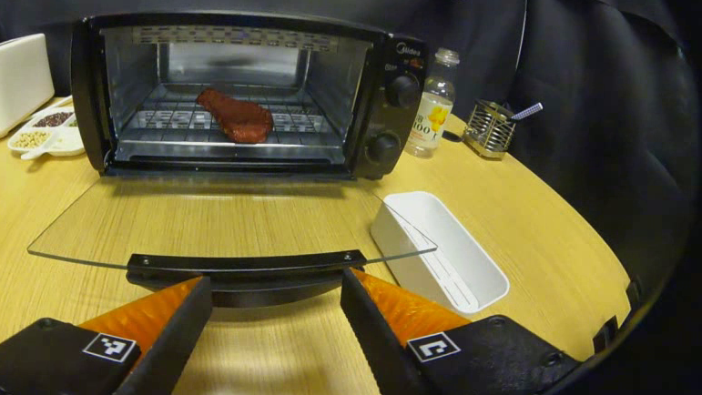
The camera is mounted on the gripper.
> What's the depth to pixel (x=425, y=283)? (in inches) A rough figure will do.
9 inches
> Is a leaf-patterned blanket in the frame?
No
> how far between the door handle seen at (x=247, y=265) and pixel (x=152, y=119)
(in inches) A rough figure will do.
10 inches
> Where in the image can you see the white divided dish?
(x=55, y=126)
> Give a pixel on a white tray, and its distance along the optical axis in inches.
(x=442, y=249), 11 inches
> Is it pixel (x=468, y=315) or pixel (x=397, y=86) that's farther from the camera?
Pixel (x=397, y=86)
